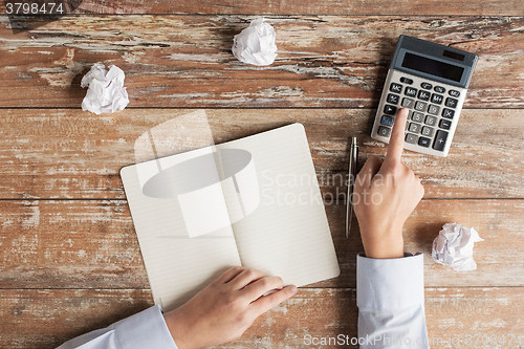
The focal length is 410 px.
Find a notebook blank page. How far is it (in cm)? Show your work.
Pixel: (286, 210)
Edge pixels: (274, 130), (299, 285)
Size in the image = √((299 - 274)² + (285 - 130)²) = 157 px
Actual size ≈ 21.6 cm
Depth = focal length · actual size / size in the image = 410 · 21.6 / 157 = 56.4 cm
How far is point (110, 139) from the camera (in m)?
0.56
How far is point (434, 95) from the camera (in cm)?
53.2
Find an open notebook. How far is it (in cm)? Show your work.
Pixel: (230, 214)
Edge pixels: (135, 224), (322, 203)
Size in the image = √((322 - 135)² + (224 - 203)²) = 188 px
Actual size ≈ 25.8 cm
Depth = focal length · actual size / size in the image = 410 · 25.8 / 188 = 56.3 cm
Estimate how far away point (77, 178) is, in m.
0.57
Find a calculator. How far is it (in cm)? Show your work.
Pixel: (424, 93)
Edge pixels: (410, 149), (438, 44)
Size in the image = √((438 - 410)² + (149 - 44)²) = 109 px
Actual size ≈ 14.2 cm
Depth = focal length · actual size / size in the image = 410 · 14.2 / 109 = 53.4 cm
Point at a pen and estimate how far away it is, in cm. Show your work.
Pixel: (351, 183)
Edge pixels: (346, 238), (354, 137)
Size in the image = √((354 - 346)² + (238 - 137)²) = 101 px
Actual size ≈ 13.5 cm
Depth = focal length · actual size / size in the image = 410 · 13.5 / 101 = 54.8 cm
